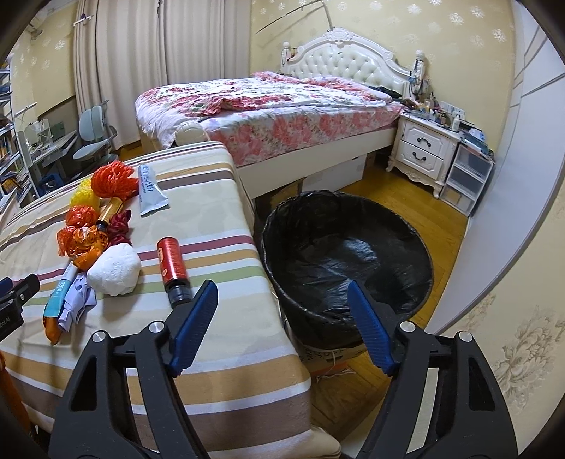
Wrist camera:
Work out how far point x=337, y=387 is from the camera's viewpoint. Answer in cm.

58.0

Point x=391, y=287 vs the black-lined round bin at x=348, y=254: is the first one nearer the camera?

Yep.

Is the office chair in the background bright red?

No, the office chair is a bluish grey.

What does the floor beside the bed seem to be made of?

Wood or wood-look laminate

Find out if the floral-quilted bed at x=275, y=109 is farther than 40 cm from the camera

Yep.

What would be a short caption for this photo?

Robot gripper facing a cluttered bedroom

